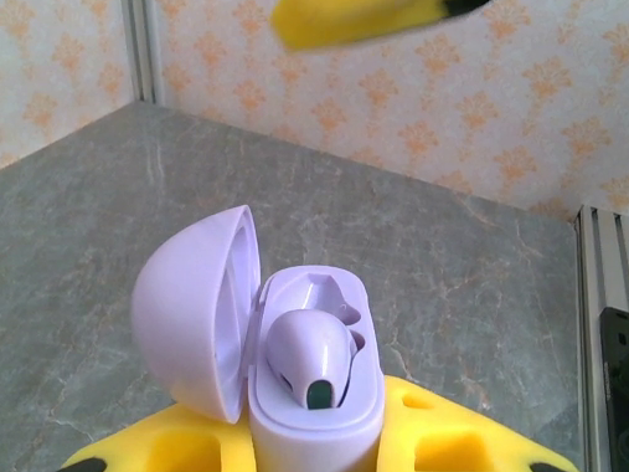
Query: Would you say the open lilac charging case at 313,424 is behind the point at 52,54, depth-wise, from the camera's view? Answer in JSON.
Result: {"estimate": false}
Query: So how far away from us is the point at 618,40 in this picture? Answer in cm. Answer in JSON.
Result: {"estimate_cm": 55.9}
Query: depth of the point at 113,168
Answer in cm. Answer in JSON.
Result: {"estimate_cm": 64.4}
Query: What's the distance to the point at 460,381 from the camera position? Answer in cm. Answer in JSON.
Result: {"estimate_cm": 42.9}
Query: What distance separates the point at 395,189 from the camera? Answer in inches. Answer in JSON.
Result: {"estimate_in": 26.3}
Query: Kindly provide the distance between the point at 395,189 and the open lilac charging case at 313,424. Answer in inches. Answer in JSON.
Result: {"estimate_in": 24.4}
